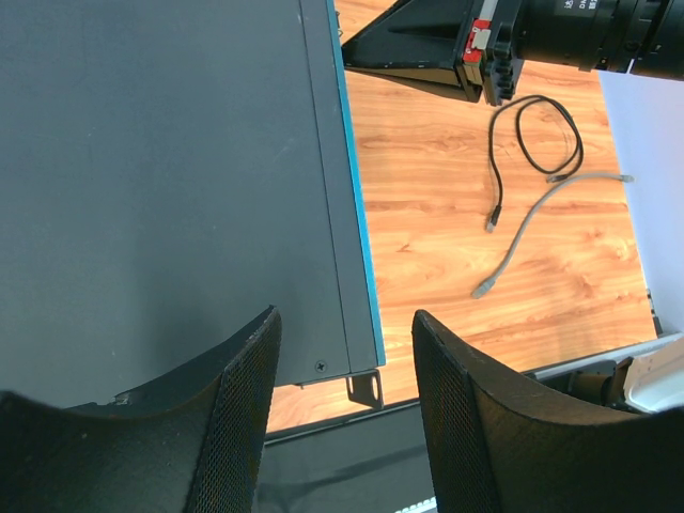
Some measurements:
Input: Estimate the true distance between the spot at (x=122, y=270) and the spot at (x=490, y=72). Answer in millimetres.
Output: approximately 192 mm
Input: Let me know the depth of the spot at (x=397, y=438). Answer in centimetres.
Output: approximately 53.9 cm
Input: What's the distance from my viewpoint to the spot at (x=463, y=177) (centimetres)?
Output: approximately 65.6 cm
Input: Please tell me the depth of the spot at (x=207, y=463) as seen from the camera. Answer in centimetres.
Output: approximately 7.2 cm
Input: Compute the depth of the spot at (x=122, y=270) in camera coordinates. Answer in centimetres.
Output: approximately 16.8 cm
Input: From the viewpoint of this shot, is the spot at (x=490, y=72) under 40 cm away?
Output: yes
